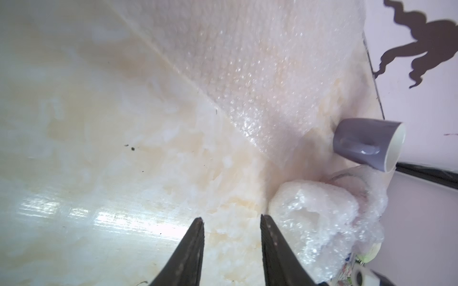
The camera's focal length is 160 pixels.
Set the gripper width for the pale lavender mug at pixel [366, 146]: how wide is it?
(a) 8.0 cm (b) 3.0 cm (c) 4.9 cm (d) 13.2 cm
a
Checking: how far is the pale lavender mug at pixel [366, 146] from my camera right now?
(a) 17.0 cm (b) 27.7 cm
b
